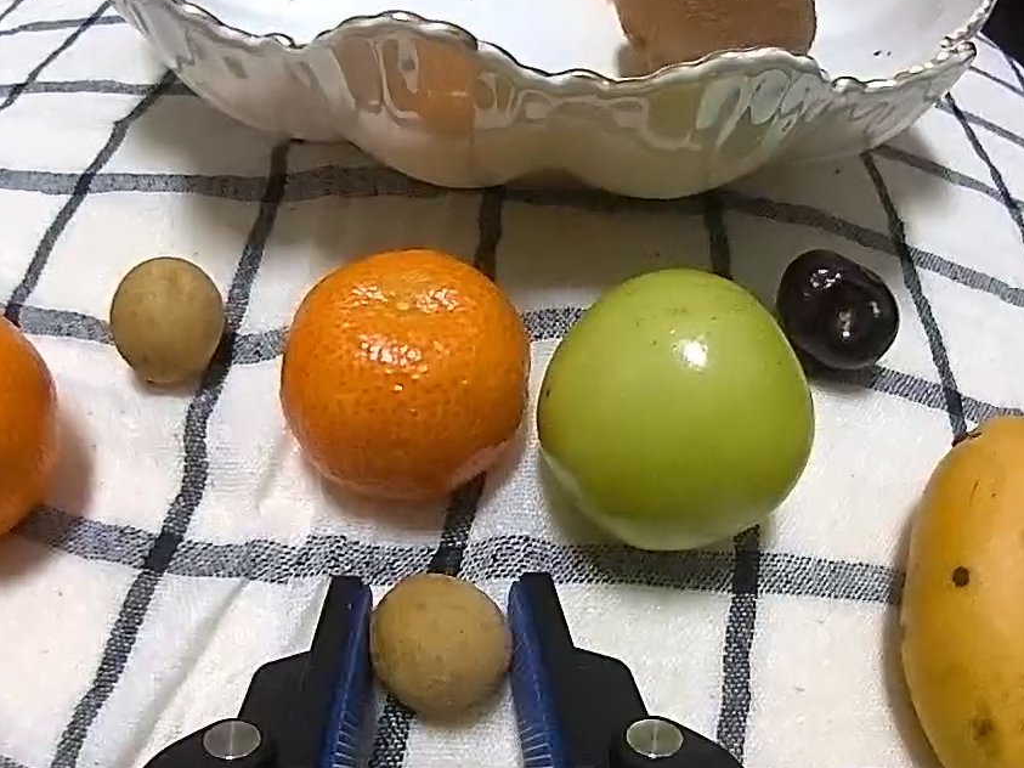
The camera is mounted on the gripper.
| the yellow fruit at (x=1010, y=559) distance from viewpoint | 10.0cm |
| width across the small tan round fruit at (x=442, y=647) | 2.3cm |
| the small tan round fruit at (x=442, y=647) z-depth | 11.0cm |
